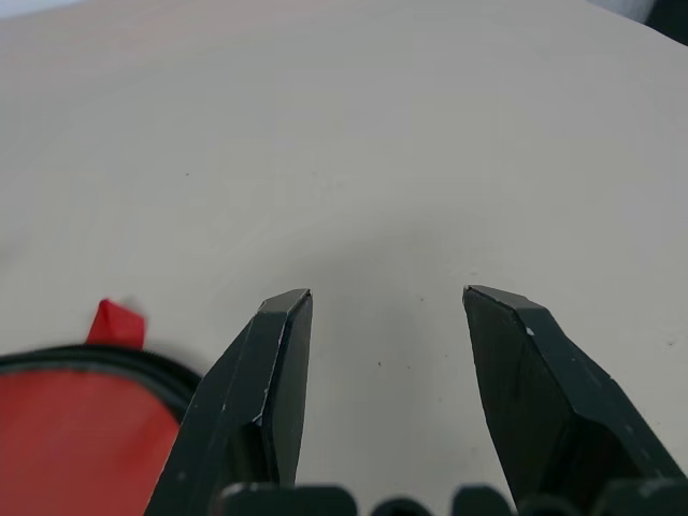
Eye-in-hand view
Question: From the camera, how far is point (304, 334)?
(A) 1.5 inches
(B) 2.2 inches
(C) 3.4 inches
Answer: C

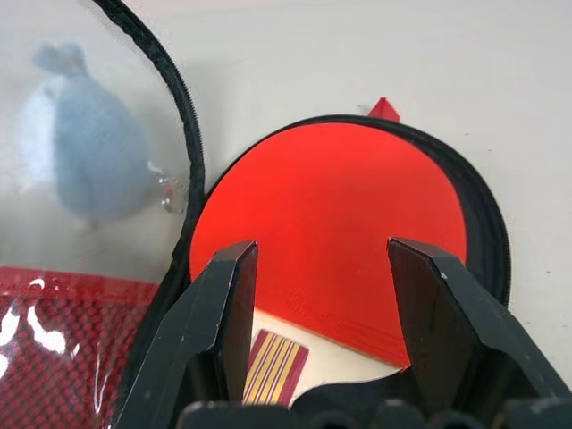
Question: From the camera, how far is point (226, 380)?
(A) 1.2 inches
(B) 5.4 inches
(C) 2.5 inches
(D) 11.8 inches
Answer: C

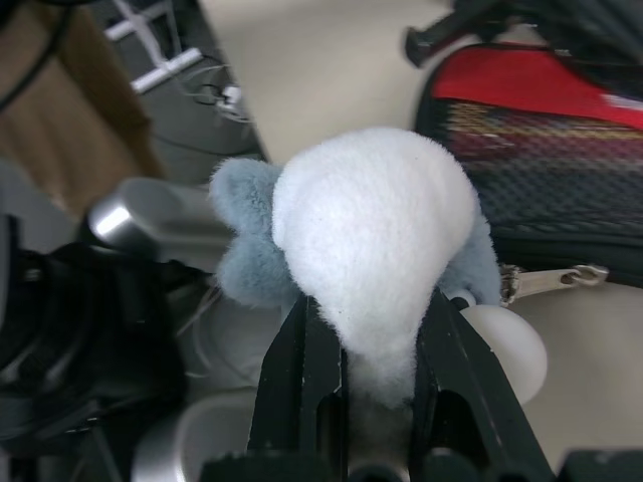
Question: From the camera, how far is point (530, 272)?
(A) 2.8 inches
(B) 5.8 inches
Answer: B

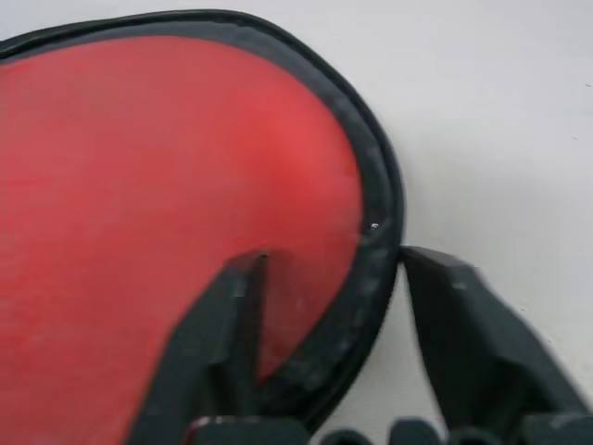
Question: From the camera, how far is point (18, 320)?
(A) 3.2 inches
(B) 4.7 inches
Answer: A

